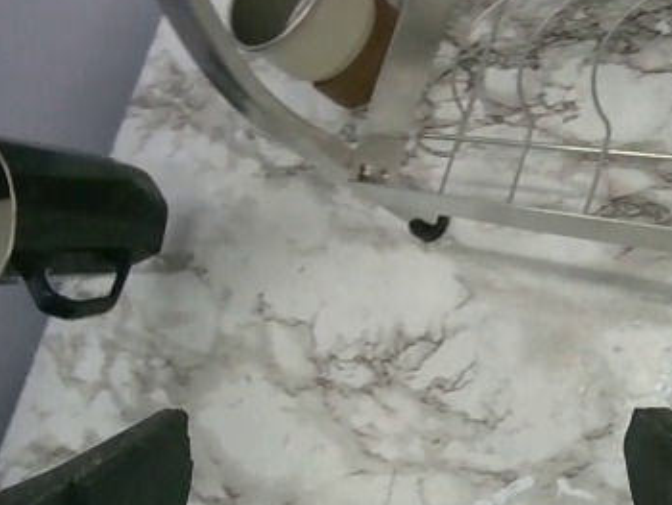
- In a swap of the tan cup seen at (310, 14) and the mug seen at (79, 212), is the mug's trip across the image toward the right or left?
- right
- To bring the mug toward the tan cup, should the gripper drag it leftward in the image?
- no
